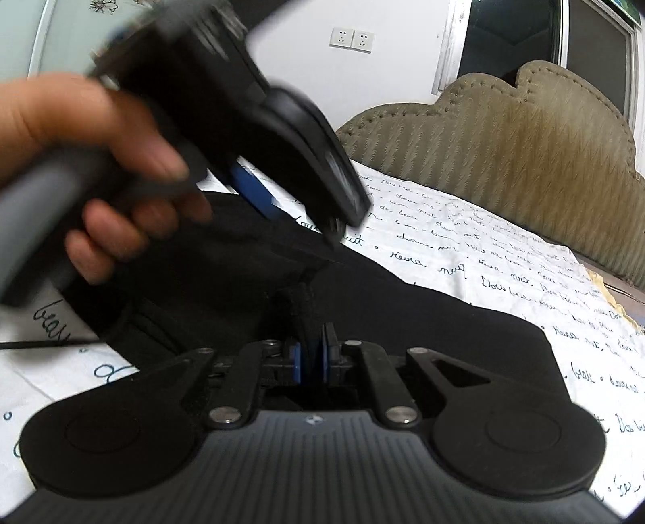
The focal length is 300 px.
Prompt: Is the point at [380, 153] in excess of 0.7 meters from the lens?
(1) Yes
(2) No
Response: (1)

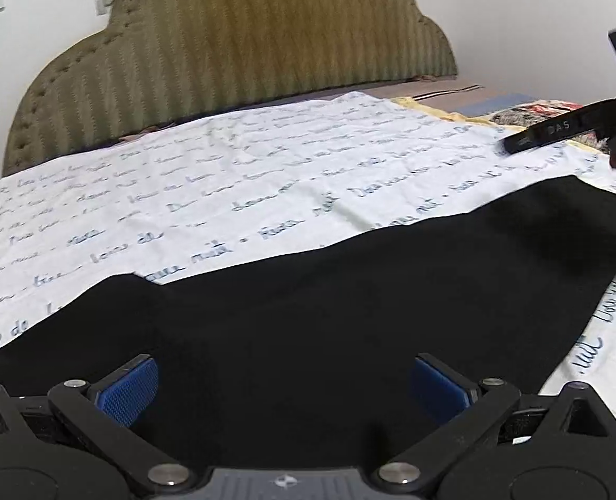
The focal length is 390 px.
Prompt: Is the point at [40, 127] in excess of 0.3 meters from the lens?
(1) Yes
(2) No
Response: (1)

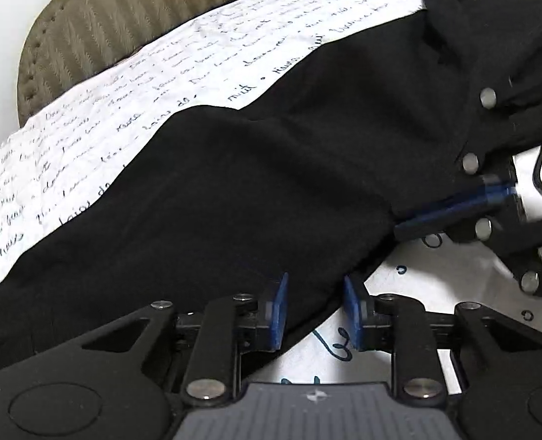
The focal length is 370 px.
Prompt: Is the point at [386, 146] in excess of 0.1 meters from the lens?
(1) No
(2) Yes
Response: (2)

